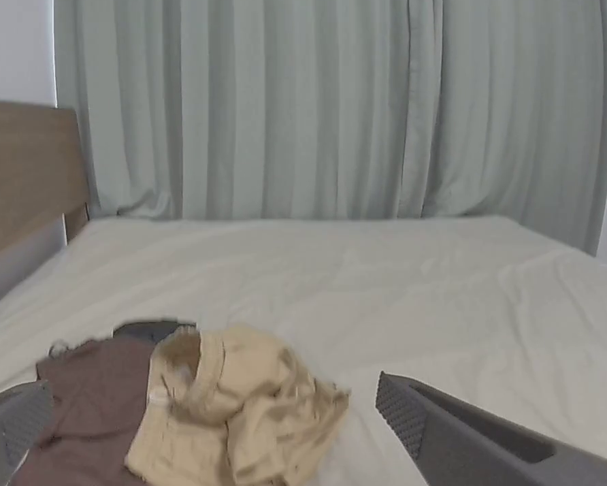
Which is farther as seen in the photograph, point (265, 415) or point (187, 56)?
point (187, 56)

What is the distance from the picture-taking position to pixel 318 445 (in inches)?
16.26

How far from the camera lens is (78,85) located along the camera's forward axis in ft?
3.59

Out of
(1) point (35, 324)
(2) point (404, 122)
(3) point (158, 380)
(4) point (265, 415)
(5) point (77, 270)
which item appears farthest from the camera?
(2) point (404, 122)

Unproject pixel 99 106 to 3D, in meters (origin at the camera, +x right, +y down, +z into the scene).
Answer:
(-0.764, -0.526, 1.136)

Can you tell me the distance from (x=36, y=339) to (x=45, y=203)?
59.1cm

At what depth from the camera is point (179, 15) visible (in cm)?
113.2

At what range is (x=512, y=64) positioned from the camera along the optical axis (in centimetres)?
149.9

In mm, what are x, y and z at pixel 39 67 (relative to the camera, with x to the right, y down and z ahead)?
(-925, -638, 935)

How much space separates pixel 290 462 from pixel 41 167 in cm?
105.9

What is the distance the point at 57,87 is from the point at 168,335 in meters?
1.17

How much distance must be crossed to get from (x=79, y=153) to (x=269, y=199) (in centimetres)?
82.1

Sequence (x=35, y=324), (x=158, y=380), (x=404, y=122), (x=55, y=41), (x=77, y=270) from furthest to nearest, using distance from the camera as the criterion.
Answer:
(x=404, y=122) > (x=55, y=41) > (x=77, y=270) > (x=35, y=324) > (x=158, y=380)

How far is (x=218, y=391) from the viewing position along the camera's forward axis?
0.38 m

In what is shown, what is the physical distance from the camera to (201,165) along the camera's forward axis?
4.554 feet

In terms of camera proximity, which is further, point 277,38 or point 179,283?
point 277,38

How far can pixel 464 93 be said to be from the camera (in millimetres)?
1508

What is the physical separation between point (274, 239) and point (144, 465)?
0.97m

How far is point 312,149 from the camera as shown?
1.47m

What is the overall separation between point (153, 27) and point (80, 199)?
0.75 metres

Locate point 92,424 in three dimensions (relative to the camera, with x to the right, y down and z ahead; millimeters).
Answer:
(-239, 229, 352)

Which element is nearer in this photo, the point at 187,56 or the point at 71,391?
the point at 71,391

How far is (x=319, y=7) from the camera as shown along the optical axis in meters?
1.28
